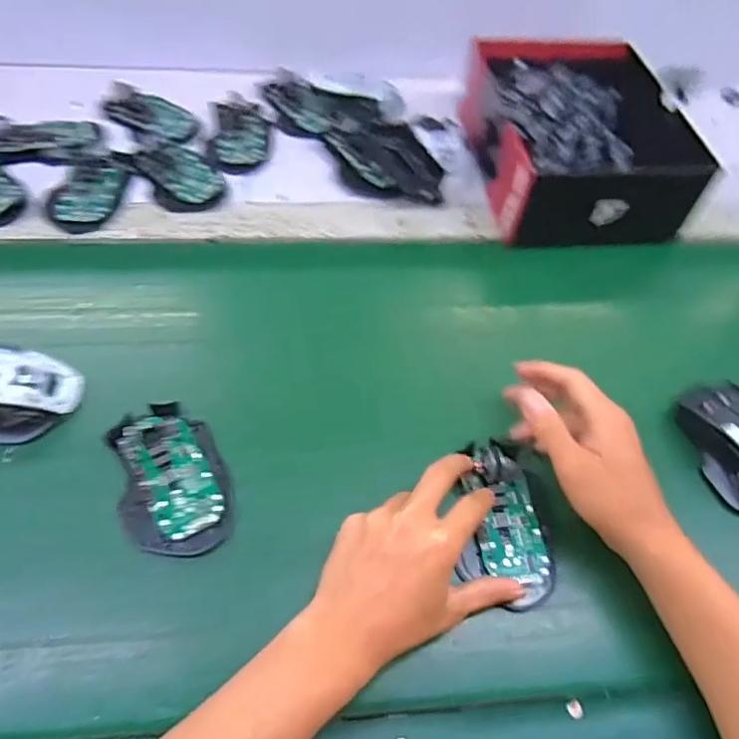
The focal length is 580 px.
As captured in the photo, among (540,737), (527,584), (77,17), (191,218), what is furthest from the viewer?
(77,17)

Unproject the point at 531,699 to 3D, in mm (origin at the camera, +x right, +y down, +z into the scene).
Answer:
(100, 204, 359)

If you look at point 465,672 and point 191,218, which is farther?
point 191,218

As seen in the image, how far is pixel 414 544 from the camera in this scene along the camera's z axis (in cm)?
33.5

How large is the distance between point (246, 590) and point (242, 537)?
49 millimetres

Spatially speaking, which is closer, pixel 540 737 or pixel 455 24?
pixel 540 737

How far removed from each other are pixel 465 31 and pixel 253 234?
30.49 inches

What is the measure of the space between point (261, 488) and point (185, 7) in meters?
1.19

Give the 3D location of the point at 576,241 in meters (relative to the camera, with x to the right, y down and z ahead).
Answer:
(0.221, -0.137, 0.620)

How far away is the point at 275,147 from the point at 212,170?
7.8 cm

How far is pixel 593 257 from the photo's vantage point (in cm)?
62.1

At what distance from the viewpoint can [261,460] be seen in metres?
0.60

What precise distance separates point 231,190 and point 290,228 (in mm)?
83

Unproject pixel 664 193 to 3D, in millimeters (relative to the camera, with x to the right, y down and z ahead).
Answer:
(283, -169, 557)

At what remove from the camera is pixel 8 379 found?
0.42 m

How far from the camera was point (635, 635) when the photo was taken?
14.72 inches

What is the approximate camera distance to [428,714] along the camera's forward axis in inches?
13.91

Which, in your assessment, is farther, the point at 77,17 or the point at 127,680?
the point at 77,17

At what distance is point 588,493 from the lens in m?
0.38

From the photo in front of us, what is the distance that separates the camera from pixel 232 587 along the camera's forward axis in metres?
0.55

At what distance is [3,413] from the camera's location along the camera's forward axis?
1.368 feet

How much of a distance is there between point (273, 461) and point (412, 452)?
162 millimetres

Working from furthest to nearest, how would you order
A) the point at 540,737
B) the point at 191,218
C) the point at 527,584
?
the point at 191,218 → the point at 527,584 → the point at 540,737
